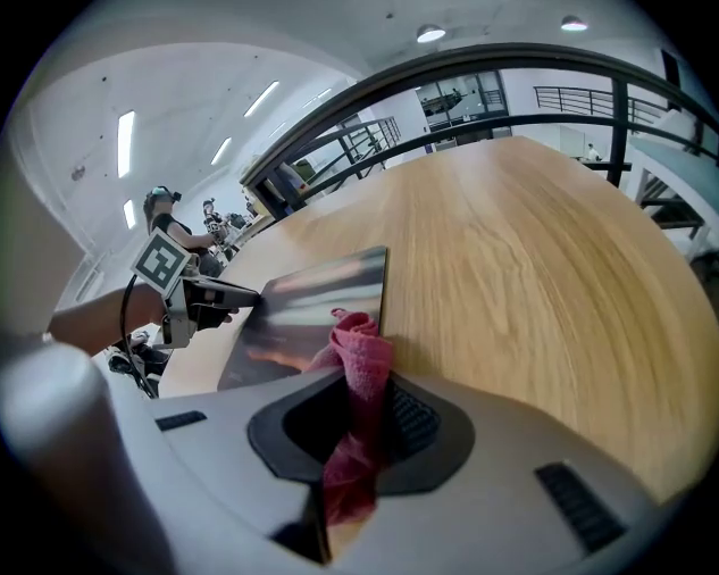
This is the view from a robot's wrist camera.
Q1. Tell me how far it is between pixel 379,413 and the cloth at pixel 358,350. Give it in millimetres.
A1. 39 mm

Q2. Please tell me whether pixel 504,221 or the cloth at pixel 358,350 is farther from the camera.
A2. Pixel 504,221

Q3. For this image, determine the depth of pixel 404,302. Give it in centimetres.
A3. 14.0 cm

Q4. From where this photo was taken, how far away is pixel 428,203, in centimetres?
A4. 21.5 cm

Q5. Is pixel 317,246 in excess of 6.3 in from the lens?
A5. Yes

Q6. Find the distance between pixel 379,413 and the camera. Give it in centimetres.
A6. 8.4 cm

